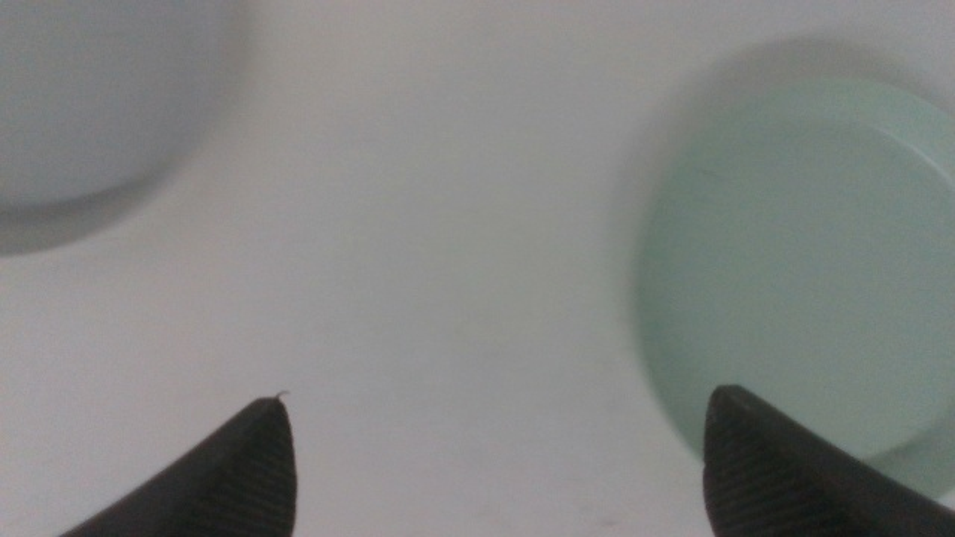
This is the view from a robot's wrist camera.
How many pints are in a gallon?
There are eight pints in a gallon.
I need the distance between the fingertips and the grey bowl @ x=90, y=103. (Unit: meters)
0.238
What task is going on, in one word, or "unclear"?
Unclear
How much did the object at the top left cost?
Can't tell from the photo.
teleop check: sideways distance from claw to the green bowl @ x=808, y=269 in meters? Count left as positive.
-0.145
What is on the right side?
It is a round, pale green dish that looks like a bowl.
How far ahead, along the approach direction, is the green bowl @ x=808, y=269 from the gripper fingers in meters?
0.184
